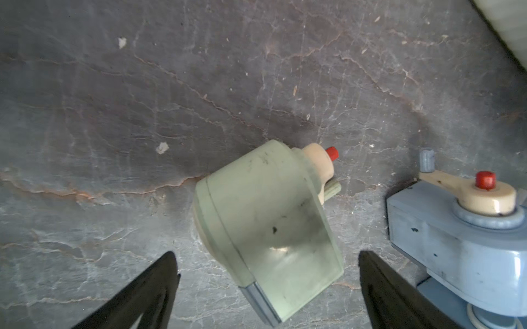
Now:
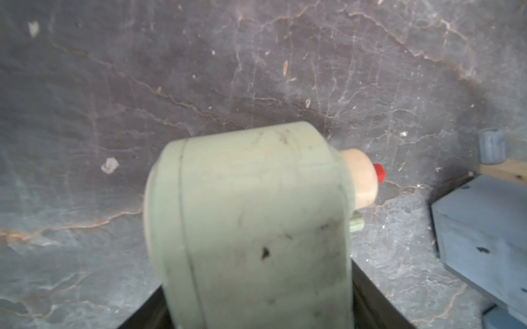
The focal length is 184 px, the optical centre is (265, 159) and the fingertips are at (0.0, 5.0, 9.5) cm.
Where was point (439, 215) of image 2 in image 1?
[390, 206]
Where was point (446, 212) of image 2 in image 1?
[395, 204]
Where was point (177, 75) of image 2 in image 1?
[219, 87]
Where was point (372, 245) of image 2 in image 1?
[343, 225]
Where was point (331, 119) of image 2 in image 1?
[322, 130]
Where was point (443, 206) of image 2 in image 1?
[393, 200]
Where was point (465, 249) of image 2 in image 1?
[405, 230]
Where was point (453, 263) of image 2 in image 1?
[397, 241]
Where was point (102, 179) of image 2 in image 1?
[155, 158]
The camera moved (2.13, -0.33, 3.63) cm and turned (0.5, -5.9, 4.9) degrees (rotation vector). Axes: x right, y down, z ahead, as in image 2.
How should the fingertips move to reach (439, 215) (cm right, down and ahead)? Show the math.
In image 1: (390, 206)
Lens distortion: small
With the camera's turn undone = (390, 206) rotated by (-0.5, 5.9, -4.9) degrees = (424, 199)
Shift in y = 199 - 215 = -16 px
Pixels from centre = 199 - 159 = 40 px
Depth = (focal length × move down - pixels from centre × move ahead) / shift = (184 × (-0.33) - 40 × 3.63) / (-16) = (-60.72 - 145.2) / (-16) = -205.92 / (-16) = 12.9 cm
Right of the camera ≈ 12.2 cm
Down from the camera ≈ 3.7 cm
From the fingertips = (right, down, depth) - fingertips = (12.2, 3.7, 12.9) - (0.0, 5.0, 9.5) = (12.2, -1.3, 3.4) cm
Between the fingers? no
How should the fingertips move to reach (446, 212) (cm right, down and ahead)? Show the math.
In image 1: (395, 204)
Lens distortion: small
With the camera's turn undone = (395, 204) rotated by (-0.5, 5.9, -4.9) degrees = (430, 197)
Shift in x = 430 - 446 = -16 px
Pixels from centre = 430 - 265 = 165 px
Depth = (focal length × move right - pixels from centre × move ahead) / shift = (184 × 2.13 - 165 × 3.63) / (-16) = (391.92 - 598.95) / (-16) = -207.03 / (-16) = 12.9 cm
Right of the camera ≈ 12.7 cm
Down from the camera ≈ 3.5 cm
From the fingertips = (right, down, depth) - fingertips = (12.7, 3.5, 12.9) - (0.0, 5.0, 9.5) = (12.7, -1.5, 3.4) cm
Between the fingers? no
